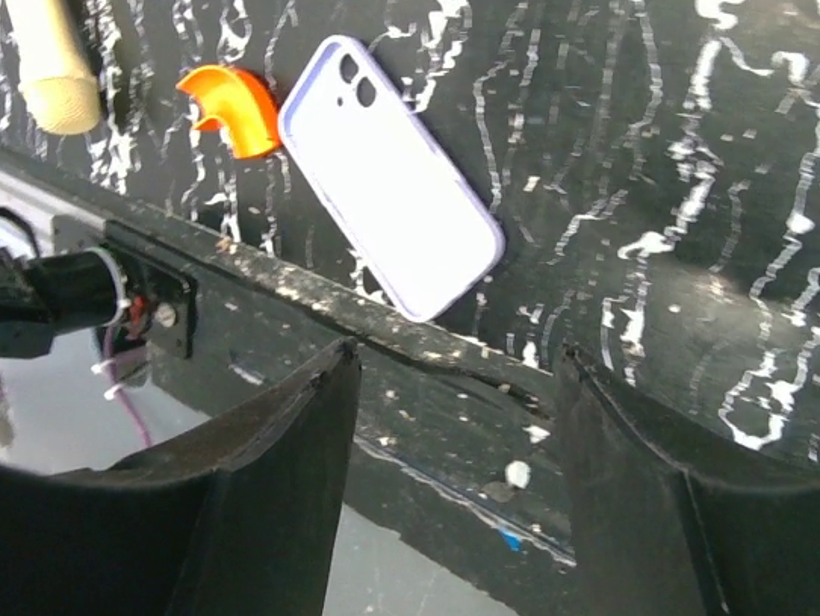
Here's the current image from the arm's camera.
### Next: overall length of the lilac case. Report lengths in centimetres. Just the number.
15.3

